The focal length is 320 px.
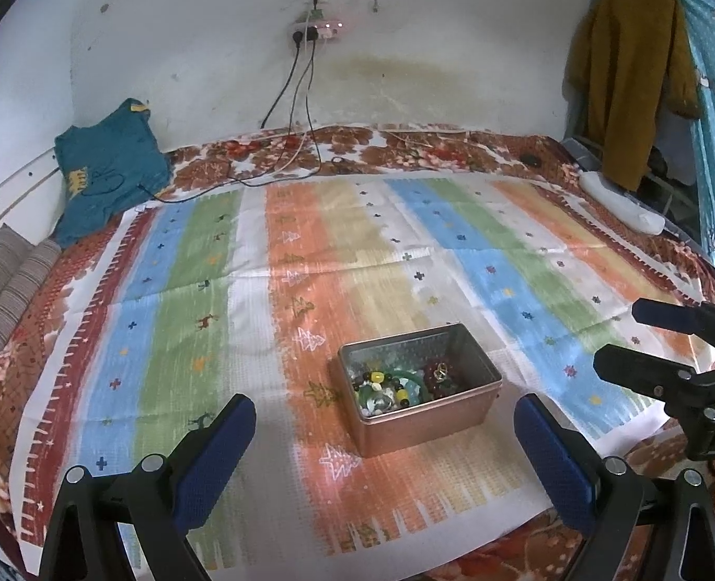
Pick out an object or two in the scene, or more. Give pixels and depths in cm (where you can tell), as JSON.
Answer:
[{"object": "open copper-coloured metal tin", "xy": [426, 419], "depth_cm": 26.3}, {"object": "floral bedsheet", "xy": [379, 142], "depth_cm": 101.9}, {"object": "striped cloth", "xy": [326, 257], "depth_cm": 54.5}, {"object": "teal shirt", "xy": [107, 169]}]

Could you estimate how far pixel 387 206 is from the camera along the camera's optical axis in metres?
0.710

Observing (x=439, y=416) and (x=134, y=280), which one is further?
(x=134, y=280)

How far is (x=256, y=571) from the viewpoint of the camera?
0.174 metres

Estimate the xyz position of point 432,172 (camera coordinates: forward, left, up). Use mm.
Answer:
(931, -226, 370)

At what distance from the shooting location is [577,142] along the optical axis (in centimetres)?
110.6

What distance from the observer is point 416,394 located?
1.081 ft

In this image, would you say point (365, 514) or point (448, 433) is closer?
point (365, 514)

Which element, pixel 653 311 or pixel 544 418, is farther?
pixel 653 311

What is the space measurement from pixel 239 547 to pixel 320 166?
36.03 inches

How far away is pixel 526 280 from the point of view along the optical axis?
518 mm

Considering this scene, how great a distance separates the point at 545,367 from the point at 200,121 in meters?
1.241

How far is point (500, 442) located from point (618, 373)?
211mm

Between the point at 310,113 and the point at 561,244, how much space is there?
0.929 metres

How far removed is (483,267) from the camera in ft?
1.754

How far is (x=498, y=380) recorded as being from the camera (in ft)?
0.897

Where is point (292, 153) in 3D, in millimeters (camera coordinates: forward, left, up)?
(953, 214, 440)

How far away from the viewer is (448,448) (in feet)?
0.919
